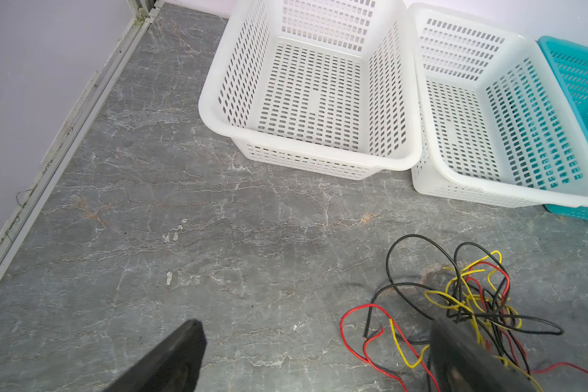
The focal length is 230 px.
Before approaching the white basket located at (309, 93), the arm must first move 0.0 centimetres left and 6.5 centimetres up.
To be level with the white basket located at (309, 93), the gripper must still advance 39.6 centimetres.
